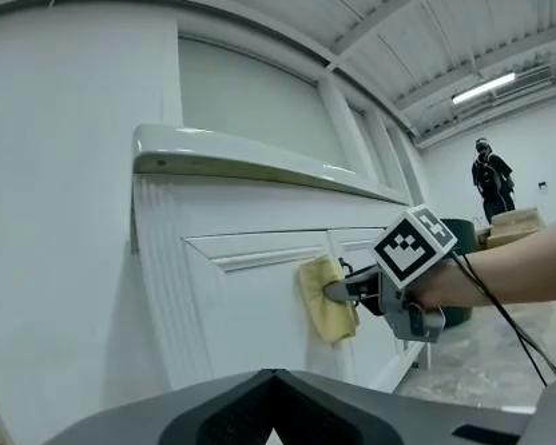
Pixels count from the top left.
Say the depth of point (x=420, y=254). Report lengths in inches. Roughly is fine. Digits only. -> 8
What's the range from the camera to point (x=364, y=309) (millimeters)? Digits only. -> 429
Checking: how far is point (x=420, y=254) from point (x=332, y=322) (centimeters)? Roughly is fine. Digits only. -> 19
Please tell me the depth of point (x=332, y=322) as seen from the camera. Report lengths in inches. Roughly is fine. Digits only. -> 12
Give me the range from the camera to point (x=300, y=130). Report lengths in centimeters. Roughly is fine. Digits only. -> 168
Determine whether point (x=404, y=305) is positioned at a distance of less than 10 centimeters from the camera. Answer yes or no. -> No.
